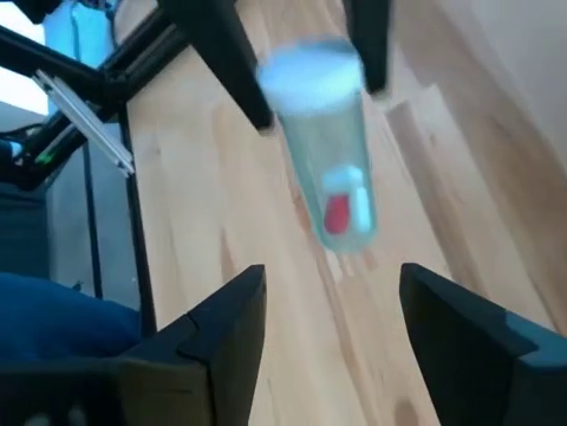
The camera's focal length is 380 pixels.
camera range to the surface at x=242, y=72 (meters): 0.11
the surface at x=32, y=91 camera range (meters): 2.60
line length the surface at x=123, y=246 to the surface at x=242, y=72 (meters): 1.95
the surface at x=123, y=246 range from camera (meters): 1.89
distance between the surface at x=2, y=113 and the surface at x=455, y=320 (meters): 3.05
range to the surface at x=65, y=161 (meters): 0.63
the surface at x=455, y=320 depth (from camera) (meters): 0.07
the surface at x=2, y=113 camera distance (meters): 2.46
